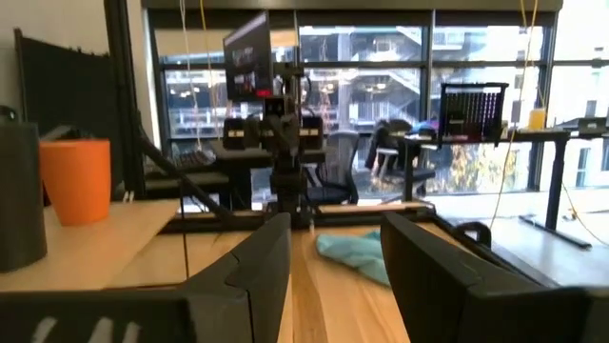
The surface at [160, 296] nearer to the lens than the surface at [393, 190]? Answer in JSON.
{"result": true}
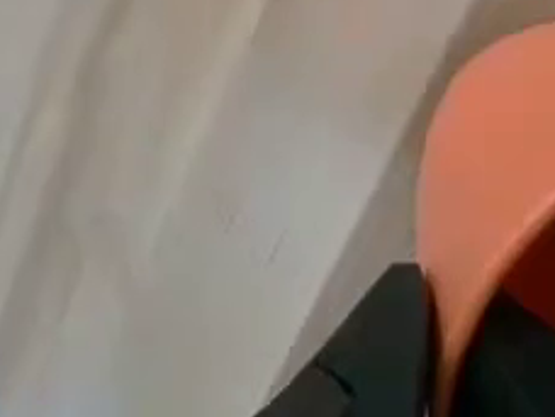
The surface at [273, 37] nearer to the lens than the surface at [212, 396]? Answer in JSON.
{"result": true}
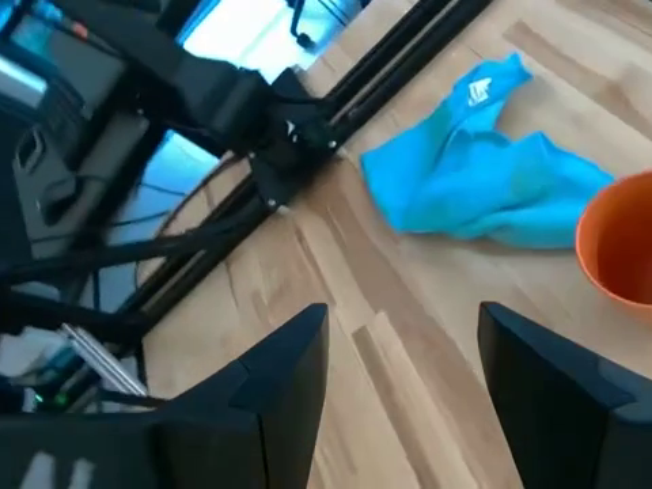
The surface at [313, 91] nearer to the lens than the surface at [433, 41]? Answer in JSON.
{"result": false}
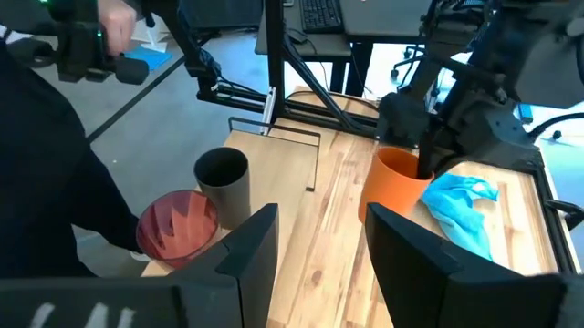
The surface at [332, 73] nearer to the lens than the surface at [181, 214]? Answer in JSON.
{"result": false}
